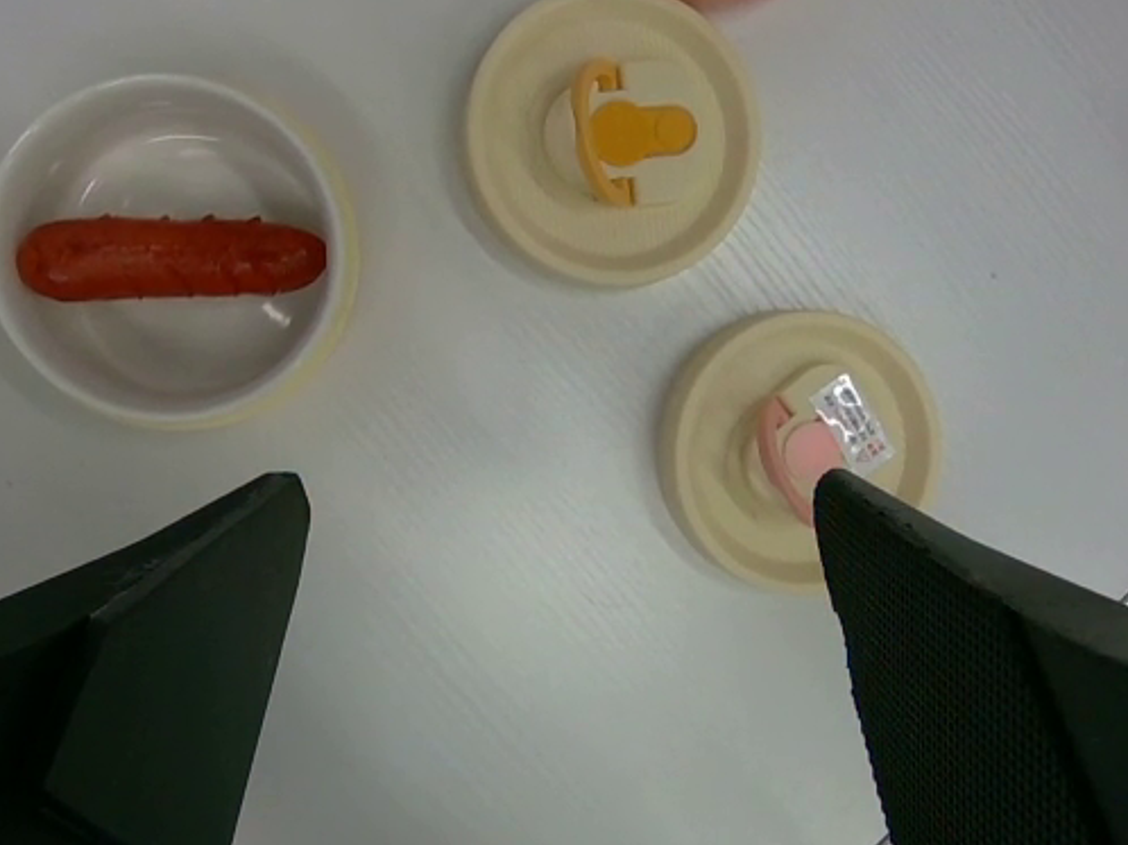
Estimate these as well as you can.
larger camera distance the pink handle located at x=800, y=447 or the red sausage = pink handle
the white bowl grasp width (centimetres) = 11.3
est. distance the red sausage located at x=173, y=257 to the white bowl located at x=60, y=322 (centimetres) = 4.7
3D distance between the pink handle located at x=800, y=447 and the orange handle located at x=610, y=132 (centimetres) = 14.4
